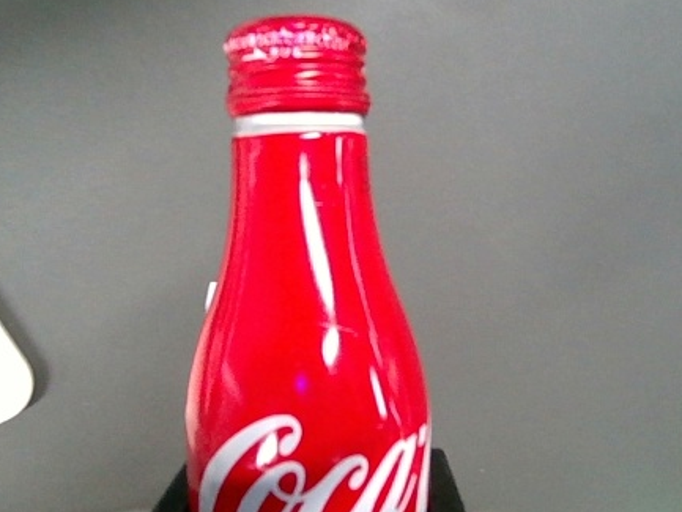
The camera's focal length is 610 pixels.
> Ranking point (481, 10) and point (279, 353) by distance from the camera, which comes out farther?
Point (481, 10)
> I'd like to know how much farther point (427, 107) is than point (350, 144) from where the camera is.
14.7 in
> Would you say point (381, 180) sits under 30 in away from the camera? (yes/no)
Yes
